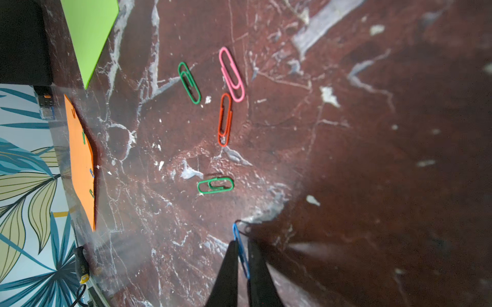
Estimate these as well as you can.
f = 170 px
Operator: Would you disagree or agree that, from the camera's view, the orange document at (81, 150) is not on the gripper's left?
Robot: disagree
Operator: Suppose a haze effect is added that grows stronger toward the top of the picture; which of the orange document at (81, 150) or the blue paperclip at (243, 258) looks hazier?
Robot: the orange document
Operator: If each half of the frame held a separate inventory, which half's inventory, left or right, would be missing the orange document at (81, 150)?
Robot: right
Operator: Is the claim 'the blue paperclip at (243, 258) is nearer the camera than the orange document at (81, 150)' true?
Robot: yes
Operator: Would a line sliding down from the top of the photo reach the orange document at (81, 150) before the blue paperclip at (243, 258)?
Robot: yes
